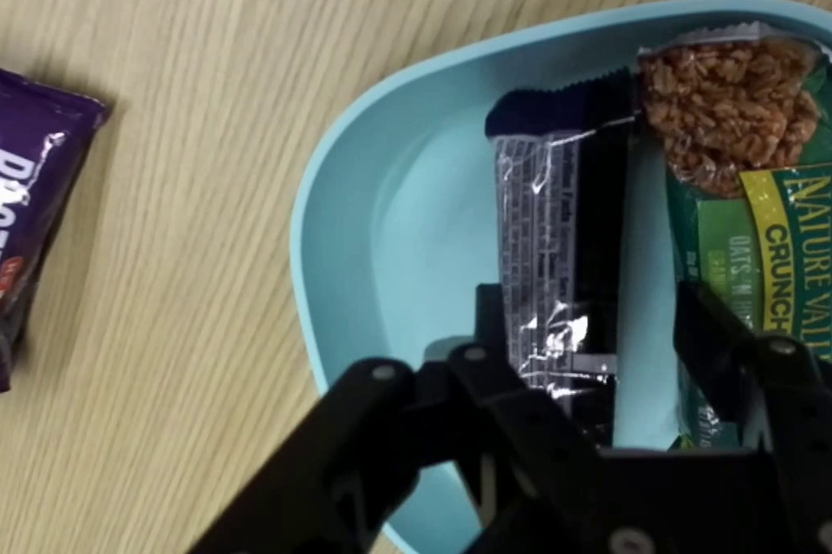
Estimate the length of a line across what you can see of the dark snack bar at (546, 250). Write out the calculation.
Real size ~ 3.6 cm
Opposite edges: (498, 247), (620, 256)
Apparent size = sqrt((620 - 498)**2 + (256 - 247)**2) = 122 px
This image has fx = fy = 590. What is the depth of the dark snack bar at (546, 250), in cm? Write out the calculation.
Depth = focal length * real size / apparent size = 590 * 3.6 / 122 = 17.4 cm
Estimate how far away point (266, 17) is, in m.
0.195
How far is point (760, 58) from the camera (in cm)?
15.8
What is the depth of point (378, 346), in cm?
21.6
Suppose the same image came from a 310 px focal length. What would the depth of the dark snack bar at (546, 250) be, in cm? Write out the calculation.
Depth = focal length * real size / apparent size = 310 * 3.6 / 122 = 9.1 cm
